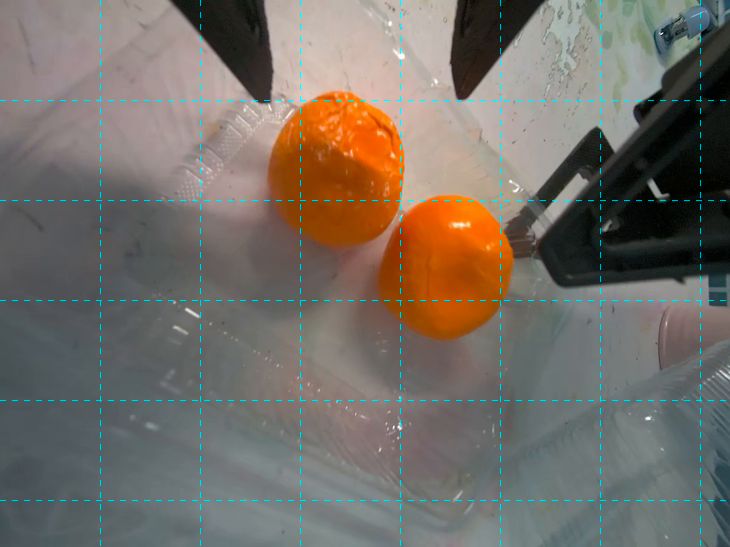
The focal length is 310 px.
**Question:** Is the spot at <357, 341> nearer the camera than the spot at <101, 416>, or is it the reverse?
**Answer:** the spot at <101, 416>

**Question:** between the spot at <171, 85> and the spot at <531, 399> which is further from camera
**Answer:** the spot at <531, 399>

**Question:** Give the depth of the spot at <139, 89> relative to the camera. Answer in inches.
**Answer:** 4.7 inches

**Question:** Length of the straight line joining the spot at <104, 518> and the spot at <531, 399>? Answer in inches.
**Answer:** 9.5 inches

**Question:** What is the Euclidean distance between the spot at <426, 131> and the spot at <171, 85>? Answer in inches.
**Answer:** 5.2 inches

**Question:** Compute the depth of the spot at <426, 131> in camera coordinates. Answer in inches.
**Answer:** 7.3 inches

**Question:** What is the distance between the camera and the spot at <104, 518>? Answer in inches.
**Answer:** 4.5 inches

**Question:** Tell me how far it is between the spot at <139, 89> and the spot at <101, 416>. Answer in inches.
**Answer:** 4.5 inches

